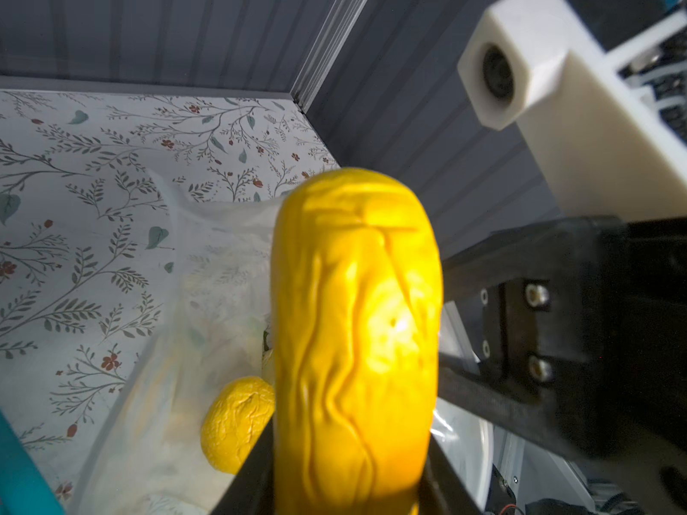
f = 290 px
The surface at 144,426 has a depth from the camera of 25.1 cm.
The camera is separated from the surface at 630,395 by 8.1 cm.
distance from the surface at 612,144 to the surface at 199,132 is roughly 48.3 cm
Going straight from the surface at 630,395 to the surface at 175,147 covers 48.4 cm.
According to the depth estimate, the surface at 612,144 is 8.9 cm from the camera.
